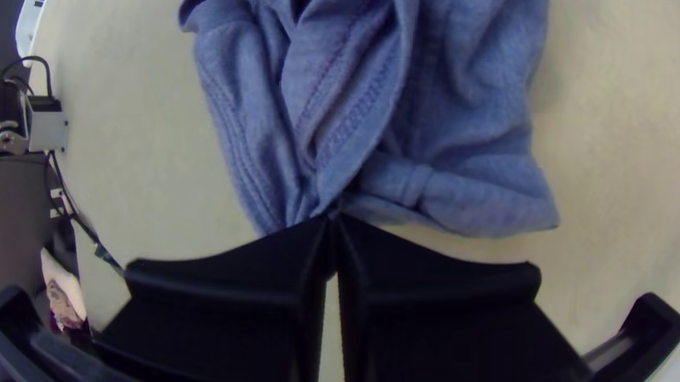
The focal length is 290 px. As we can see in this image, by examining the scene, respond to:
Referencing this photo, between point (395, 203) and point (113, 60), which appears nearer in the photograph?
point (395, 203)

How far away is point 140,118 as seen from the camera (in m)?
0.206

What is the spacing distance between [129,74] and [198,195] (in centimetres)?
13.8

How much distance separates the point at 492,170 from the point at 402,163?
0.043 metres

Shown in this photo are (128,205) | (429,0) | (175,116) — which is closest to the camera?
(429,0)

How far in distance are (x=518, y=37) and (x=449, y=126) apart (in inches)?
2.40

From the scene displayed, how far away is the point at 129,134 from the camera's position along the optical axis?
0.213 meters

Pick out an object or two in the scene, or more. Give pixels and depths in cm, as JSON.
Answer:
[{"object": "shirt", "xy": [454, 103], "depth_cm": 12.3}]

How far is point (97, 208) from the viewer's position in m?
0.254

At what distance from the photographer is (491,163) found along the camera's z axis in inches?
4.71

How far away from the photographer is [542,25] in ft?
0.362

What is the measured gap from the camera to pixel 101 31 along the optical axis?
0.679 ft

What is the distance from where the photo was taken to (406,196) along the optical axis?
0.391 ft

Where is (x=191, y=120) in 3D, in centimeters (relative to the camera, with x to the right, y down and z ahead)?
(-10.9, -4.9, 19.0)

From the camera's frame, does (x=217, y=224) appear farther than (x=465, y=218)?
Yes

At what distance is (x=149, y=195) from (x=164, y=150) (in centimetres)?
4.9

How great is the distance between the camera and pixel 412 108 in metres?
0.125

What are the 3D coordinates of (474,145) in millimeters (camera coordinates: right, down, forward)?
(61, -19, 121)
